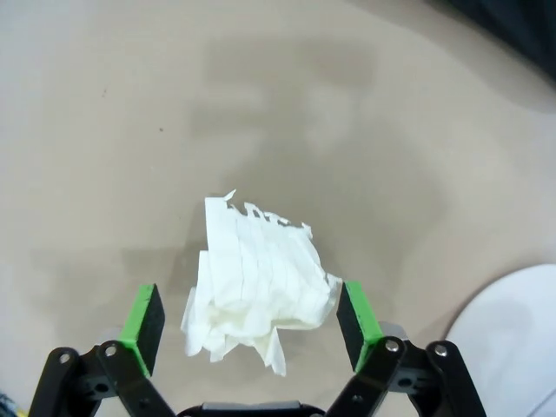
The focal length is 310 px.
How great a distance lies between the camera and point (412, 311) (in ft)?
0.575

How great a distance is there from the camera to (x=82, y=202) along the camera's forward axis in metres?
0.149

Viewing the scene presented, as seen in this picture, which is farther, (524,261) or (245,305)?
(524,261)

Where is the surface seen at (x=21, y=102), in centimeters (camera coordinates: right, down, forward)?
(-14.8, -6.5, 12.9)

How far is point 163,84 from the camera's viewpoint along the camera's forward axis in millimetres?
132

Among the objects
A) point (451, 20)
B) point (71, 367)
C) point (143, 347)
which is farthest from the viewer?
point (451, 20)

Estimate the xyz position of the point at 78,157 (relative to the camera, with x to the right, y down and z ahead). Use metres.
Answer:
(-0.105, -0.031, 0.142)

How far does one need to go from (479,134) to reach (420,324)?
12.0 cm

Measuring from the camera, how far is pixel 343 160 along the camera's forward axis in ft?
0.476

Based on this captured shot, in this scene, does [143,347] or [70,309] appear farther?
[70,309]

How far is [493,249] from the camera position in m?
0.163

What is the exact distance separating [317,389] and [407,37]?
0.220 metres

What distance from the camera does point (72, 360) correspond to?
7.8cm

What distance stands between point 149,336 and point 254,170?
0.283ft

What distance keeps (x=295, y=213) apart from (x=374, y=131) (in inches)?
2.15

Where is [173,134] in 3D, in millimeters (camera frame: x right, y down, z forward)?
(-49, -38, 140)

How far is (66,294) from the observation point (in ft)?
0.555

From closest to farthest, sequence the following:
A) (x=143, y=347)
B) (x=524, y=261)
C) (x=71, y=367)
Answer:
(x=71, y=367) < (x=143, y=347) < (x=524, y=261)

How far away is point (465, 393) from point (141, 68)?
7.10 inches

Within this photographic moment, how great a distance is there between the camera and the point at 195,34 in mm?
125

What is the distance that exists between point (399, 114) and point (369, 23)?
0.046 metres

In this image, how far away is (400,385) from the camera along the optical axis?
0.298ft

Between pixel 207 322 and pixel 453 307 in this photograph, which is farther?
pixel 453 307
